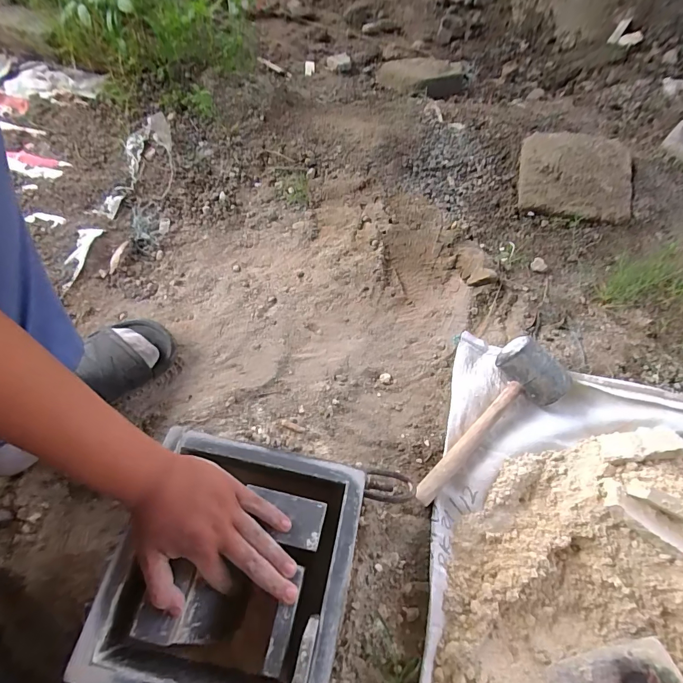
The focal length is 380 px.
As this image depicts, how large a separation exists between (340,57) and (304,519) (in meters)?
1.53

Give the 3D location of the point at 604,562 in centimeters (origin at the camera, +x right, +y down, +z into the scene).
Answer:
(33.7, 28.3, 48.2)

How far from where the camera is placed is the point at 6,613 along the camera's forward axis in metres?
0.46

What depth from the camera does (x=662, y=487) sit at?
0.48 meters

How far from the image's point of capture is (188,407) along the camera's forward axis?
59.2 cm

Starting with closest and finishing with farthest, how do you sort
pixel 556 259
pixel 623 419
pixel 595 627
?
1. pixel 595 627
2. pixel 623 419
3. pixel 556 259

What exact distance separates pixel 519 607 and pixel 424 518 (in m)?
0.15

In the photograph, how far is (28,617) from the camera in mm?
454

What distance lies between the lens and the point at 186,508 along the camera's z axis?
37.9 centimetres

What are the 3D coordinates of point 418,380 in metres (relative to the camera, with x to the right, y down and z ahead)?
(0.128, 0.064, 0.626)

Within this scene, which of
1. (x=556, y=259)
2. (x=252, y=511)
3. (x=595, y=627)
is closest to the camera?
(x=252, y=511)

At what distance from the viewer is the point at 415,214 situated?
29.41 inches

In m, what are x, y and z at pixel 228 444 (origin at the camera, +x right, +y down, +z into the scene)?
(-0.135, 0.122, 0.449)

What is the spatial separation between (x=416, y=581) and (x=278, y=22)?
71.88 inches

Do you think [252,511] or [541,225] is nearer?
[252,511]

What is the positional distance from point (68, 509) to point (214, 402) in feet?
0.75

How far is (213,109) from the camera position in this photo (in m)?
0.81

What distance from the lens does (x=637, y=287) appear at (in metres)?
0.66

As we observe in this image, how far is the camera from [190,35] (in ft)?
2.84

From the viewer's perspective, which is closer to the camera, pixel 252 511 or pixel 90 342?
pixel 252 511

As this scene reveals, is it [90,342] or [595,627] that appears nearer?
[595,627]

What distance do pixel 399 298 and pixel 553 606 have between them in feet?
1.62

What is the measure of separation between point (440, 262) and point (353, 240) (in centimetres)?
17.1
